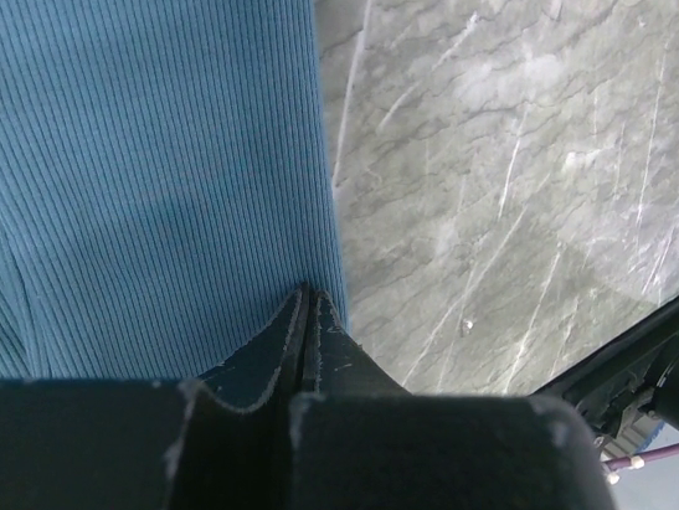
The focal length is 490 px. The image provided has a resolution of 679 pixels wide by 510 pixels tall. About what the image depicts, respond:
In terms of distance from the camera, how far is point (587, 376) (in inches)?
11.26

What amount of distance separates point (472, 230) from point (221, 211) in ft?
0.323

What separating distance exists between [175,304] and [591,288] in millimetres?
210

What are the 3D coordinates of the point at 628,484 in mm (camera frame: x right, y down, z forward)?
(253, 201, 430)

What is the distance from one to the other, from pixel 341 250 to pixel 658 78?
6.41 inches

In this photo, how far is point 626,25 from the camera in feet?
0.595

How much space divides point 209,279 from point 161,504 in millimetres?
106

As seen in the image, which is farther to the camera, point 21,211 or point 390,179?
point 390,179

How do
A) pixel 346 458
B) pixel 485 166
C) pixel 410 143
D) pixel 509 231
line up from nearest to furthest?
pixel 346 458 → pixel 410 143 → pixel 485 166 → pixel 509 231

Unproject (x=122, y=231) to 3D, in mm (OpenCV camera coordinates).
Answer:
(-53, -6, 118)

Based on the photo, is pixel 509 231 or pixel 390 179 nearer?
pixel 390 179

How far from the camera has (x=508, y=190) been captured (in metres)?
0.185

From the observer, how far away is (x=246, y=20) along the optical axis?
4.42 inches

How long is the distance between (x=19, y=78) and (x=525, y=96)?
151 mm

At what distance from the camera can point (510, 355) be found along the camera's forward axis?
236 millimetres

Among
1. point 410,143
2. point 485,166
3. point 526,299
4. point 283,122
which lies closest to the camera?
point 283,122

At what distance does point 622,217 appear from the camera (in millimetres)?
238

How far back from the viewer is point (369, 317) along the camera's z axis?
0.572 ft

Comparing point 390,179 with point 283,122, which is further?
point 390,179

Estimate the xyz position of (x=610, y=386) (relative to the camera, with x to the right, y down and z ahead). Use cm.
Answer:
(16.0, 7.8, 29.0)

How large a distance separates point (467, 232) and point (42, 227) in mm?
137

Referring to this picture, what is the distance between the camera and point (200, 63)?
4.41 inches

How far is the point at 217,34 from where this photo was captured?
0.365ft
